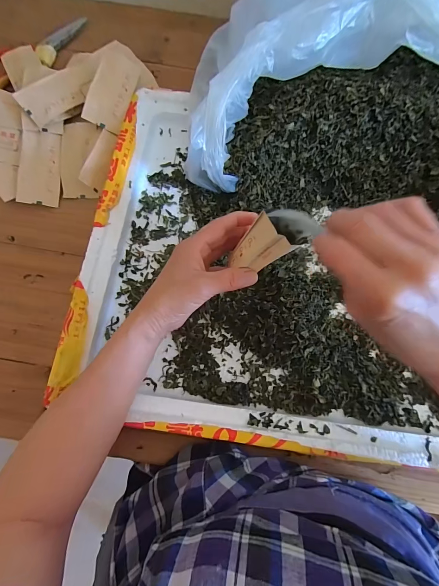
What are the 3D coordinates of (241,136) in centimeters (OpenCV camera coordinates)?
(2.8, -20.0, 36.5)

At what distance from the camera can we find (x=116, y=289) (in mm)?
358

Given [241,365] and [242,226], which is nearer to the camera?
[242,226]

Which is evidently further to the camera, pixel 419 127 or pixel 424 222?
pixel 419 127

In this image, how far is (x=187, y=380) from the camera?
0.33 metres

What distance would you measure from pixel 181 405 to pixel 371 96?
1.394 feet

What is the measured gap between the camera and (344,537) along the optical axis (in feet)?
0.79

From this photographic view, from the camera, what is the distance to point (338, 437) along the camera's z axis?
0.30 m

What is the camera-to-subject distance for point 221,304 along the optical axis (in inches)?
14.14

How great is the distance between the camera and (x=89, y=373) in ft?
0.86

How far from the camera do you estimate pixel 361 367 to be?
0.34m

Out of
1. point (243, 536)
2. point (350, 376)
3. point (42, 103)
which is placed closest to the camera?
point (243, 536)

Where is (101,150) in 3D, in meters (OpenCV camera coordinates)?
(-0.165, -0.198, 0.397)

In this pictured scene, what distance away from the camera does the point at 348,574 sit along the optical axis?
0.600 feet

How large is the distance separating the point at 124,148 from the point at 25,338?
28.1cm

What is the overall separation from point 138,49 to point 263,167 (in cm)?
36.7

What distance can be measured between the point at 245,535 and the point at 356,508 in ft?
0.47

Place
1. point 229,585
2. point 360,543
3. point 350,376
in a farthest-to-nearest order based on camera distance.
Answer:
1. point 350,376
2. point 360,543
3. point 229,585

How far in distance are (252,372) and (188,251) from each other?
166 millimetres

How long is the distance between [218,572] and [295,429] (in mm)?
156

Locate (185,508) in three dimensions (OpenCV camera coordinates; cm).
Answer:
(-3.3, 20.8, 27.5)

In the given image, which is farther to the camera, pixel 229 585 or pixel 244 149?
pixel 244 149

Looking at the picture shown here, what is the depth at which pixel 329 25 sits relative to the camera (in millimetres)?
283
